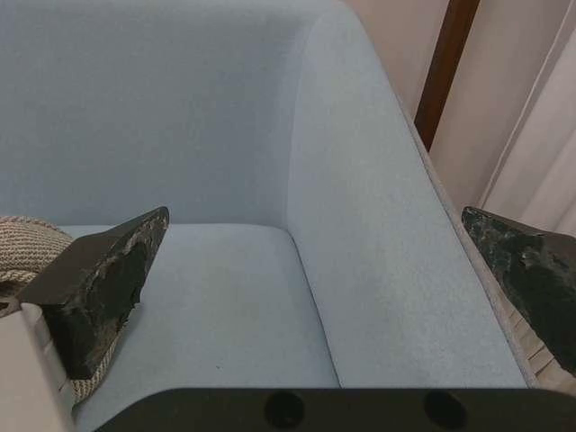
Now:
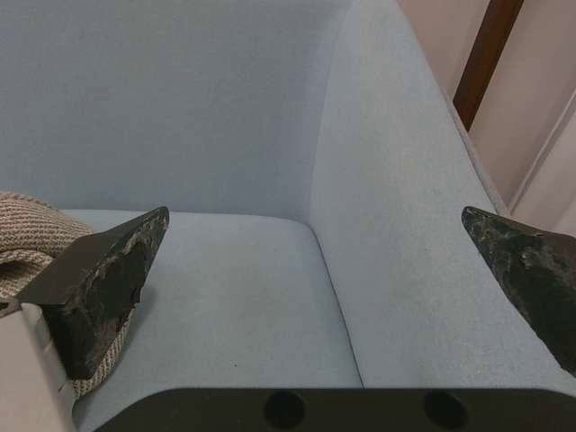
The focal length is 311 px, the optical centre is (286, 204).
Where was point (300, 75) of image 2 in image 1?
[271, 88]
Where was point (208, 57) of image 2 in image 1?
[182, 74]
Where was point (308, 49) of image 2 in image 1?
[277, 64]
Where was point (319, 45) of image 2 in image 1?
[287, 60]
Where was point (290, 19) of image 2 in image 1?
[259, 36]
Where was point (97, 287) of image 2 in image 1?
on the gripper
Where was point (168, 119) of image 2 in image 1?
[147, 134]
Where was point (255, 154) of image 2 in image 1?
[232, 164]
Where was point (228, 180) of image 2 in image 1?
[208, 190]
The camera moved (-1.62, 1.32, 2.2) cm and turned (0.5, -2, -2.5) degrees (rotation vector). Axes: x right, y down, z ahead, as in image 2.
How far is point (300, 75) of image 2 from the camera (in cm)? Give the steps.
Same point in image 1: (271, 88)
Lens distortion: small
Corrected for the turn = (271, 88) rotated by (-0.5, 2, 2.5) degrees = (287, 91)
Parallax in y = 91 - 75 = 16 px
Pixels from centre = 91 - 204 = -113 px
Depth = (focal length · move down - pixels from centre · move ahead) / parallax = (311 · 1.32 - (-113) · 2.2) / 16 = (410.52 - (-248.6)) / 16 = 659.12 / 16 = 41.2 cm
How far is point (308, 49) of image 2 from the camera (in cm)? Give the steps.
Same point in image 1: (277, 64)
Lens distortion: small
Corrected for the turn = (277, 64) rotated by (-0.5, 2, 2.5) degrees = (294, 67)
Parallax in y = 67 - 49 = 18 px
Pixels from centre = 67 - 204 = -137 px
Depth = (focal length · move down - pixels from centre · move ahead) / parallax = (311 · 1.32 - (-137) · 2.2) / 18 = (410.52 - (-301.4)) / 18 = 711.92 / 18 = 39.6 cm
